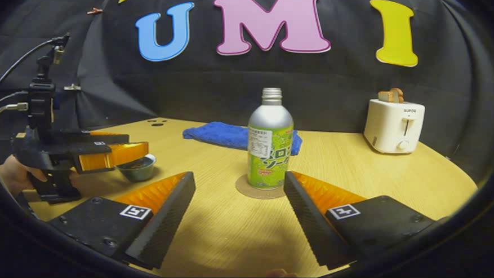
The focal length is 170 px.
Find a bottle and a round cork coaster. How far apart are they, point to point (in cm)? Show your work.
Bottle: pixel (270, 121), depth ≈ 22.3 cm
Round cork coaster: pixel (262, 194), depth ≈ 23.0 cm
Gap in the image plane ≈ 12.5 cm
Depth gap = 23.0 - 22.3 = 0.7 cm
Distance = √(gap in the image plane² + depth gap²) = √(12.5² + 0.7²) = 12.5 cm
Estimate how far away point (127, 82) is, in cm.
64.0
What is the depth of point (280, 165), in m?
0.235
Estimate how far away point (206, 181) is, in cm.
27.0
